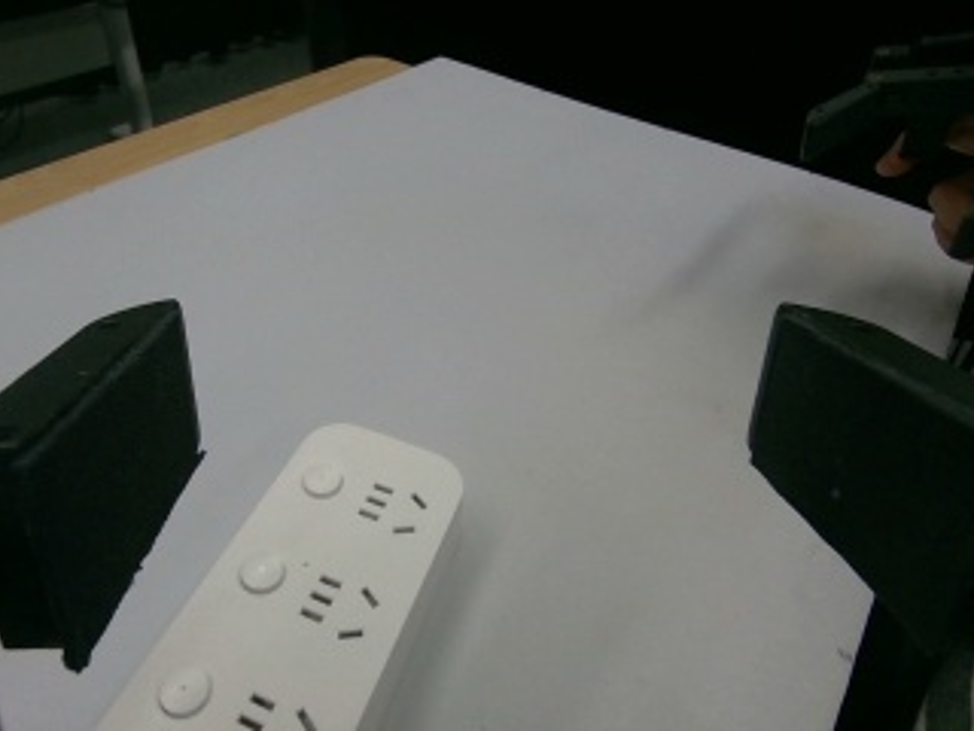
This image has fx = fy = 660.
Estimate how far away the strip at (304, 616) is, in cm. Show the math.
Real size ≈ 6.7 cm
Edges: (223, 557), (381, 672)
Size in the image = √((381 − 223)² + (672 − 557)²) = 195 px
Distance = focal length × real size / size in the image = 660 × 6.7 / 195 = 22.7 cm
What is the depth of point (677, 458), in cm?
30.8
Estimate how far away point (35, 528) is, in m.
0.064
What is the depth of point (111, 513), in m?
0.076
